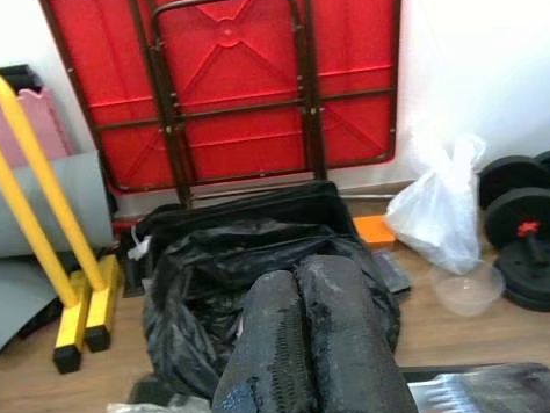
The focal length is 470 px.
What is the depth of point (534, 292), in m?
1.142
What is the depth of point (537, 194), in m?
1.209
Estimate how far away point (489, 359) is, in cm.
107.4
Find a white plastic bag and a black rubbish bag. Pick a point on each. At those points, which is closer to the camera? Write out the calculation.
White plastic bag: at (433, 216), depth ≈ 131.0 cm
Black rubbish bag: at (203, 274), depth ≈ 108.7 cm
Compare the depths: 108.7 < 131.0
Answer: black rubbish bag
